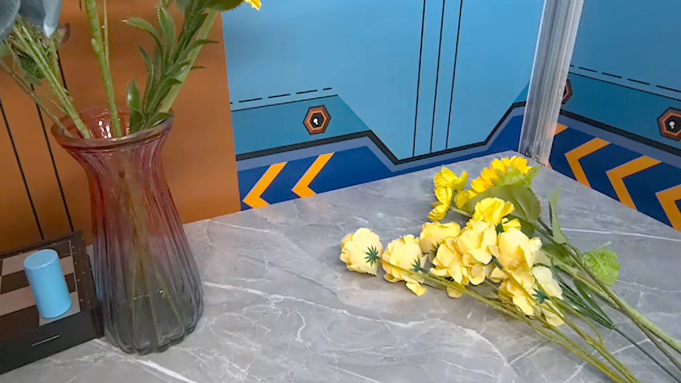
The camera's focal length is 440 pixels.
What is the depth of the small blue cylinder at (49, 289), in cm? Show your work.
True span ≈ 6.5 cm
Opposite edges: (38, 250), (57, 317)
Span in the image = √((57 - 38)² + (317 - 250)²) = 70 px
Depth = focal length × true span / span in the image = 440 × 6.5 / 70 = 40.9 cm
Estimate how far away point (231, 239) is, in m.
0.615
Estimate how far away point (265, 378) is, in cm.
41.4
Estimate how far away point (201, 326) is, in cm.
47.5
